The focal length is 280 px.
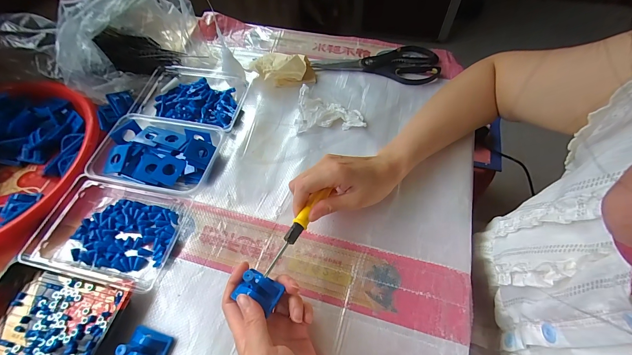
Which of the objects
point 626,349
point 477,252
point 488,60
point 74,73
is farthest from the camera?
point 74,73

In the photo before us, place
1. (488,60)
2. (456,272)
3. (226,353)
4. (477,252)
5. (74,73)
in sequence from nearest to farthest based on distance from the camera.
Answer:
(226,353) → (456,272) → (477,252) → (488,60) → (74,73)

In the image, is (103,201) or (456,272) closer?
(456,272)

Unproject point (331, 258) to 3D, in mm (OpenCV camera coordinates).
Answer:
(19, 98, 342)

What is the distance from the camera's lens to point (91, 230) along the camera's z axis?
37.0cm

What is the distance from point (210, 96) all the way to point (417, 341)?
45.8 cm

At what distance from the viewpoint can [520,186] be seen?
0.913 meters

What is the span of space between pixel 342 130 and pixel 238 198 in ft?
0.612

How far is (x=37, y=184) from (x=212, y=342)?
36.5cm

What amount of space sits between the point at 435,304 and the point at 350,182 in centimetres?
16.2

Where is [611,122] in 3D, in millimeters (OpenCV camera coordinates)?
(229, -43, 220)

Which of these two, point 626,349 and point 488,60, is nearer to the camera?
point 626,349

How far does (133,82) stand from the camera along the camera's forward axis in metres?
0.486

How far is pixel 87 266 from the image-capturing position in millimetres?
348

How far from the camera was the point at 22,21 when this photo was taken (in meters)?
0.437

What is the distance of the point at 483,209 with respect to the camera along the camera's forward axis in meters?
0.950

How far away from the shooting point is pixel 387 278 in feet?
1.065

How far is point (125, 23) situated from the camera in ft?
1.706

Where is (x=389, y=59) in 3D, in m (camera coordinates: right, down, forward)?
(0.133, -0.214, 0.513)

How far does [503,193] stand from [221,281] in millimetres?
942

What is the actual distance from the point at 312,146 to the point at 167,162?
0.684ft

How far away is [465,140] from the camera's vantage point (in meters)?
0.406

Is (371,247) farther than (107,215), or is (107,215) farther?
(107,215)
